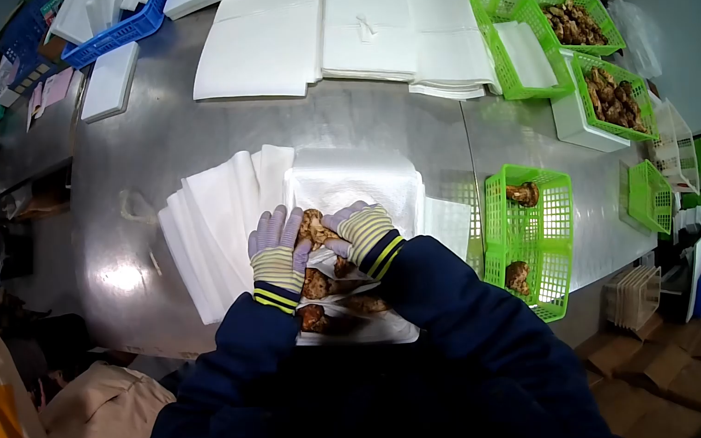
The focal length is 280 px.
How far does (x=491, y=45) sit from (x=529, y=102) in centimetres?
19.1

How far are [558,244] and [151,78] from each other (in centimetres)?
111.0

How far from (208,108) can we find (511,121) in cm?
73.4

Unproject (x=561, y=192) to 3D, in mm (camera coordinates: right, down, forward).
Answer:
(507, -62, 541)

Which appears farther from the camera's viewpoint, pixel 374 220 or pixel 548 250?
pixel 548 250

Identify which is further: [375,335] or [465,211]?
[465,211]

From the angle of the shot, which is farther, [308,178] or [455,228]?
[455,228]

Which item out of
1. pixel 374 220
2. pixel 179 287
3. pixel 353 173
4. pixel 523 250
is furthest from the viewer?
pixel 523 250

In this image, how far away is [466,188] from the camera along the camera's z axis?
1.953ft

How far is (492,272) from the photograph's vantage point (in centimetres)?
55.8

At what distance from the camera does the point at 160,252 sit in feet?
1.727

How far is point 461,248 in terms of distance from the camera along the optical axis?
0.586 m

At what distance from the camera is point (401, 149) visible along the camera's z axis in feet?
1.898

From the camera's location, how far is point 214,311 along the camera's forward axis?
0.496 m

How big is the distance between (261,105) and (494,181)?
0.529 m

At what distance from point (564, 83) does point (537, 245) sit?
44.3 cm

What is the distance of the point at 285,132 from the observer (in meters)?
0.567

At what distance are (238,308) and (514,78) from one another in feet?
2.408

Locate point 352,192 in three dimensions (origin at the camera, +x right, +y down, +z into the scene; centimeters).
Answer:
(0.3, -4.3, 46.0)

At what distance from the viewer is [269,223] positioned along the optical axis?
1.387 ft

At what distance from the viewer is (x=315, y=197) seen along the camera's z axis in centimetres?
46.3

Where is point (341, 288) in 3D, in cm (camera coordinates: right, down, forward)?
(-1.4, 11.3, 45.1)

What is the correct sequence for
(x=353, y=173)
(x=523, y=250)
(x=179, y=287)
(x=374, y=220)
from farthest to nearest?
(x=523, y=250) → (x=179, y=287) → (x=353, y=173) → (x=374, y=220)
